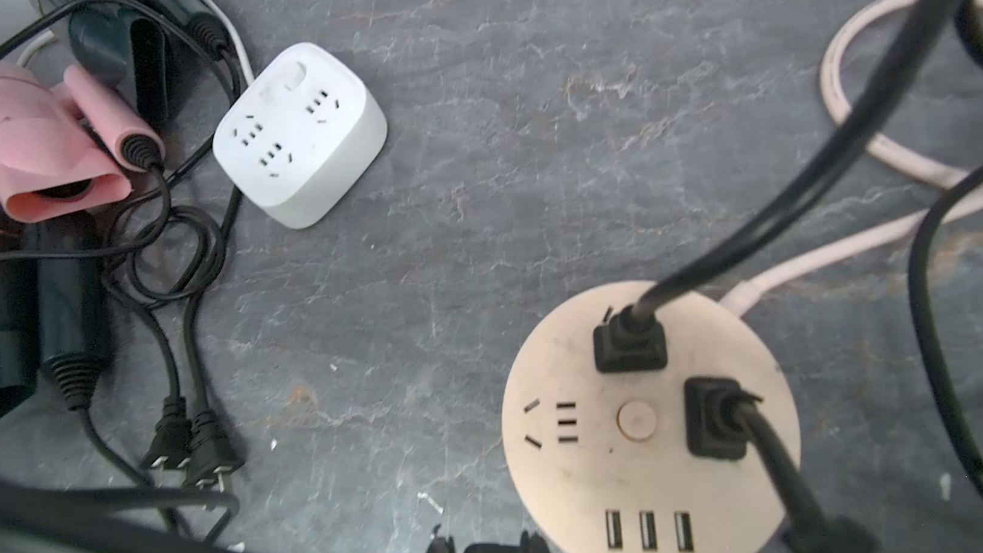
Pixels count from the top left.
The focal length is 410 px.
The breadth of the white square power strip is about 10 centimeters.
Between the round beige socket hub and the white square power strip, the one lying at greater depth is the white square power strip.
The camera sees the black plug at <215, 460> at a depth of 22 centimeters.
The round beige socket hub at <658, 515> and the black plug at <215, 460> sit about 23 centimeters from each other.
